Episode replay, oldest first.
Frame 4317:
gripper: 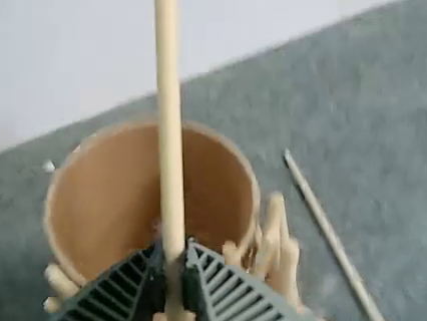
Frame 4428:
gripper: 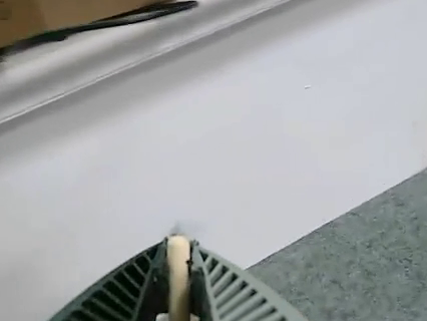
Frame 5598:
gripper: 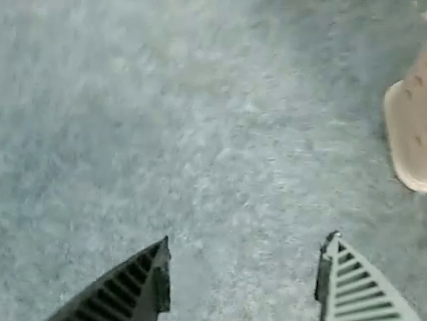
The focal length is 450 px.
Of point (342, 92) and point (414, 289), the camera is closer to point (414, 289).
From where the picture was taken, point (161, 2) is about 0.31 metres away.
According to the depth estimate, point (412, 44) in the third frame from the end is 0.48 metres from the camera.
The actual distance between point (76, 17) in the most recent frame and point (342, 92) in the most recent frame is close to 0.18 metres.
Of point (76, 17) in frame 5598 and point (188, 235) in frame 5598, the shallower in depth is point (188, 235) in frame 5598.
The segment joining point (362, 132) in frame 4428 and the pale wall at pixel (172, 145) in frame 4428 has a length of 0.19 metres.
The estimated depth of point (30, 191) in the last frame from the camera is 0.28 metres.
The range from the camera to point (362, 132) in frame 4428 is 0.43 metres.
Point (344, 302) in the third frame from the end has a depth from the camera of 0.31 metres.
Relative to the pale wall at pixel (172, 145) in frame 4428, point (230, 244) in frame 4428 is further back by 0.08 metres.
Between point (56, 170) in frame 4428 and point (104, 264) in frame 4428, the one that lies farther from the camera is point (104, 264) in frame 4428.
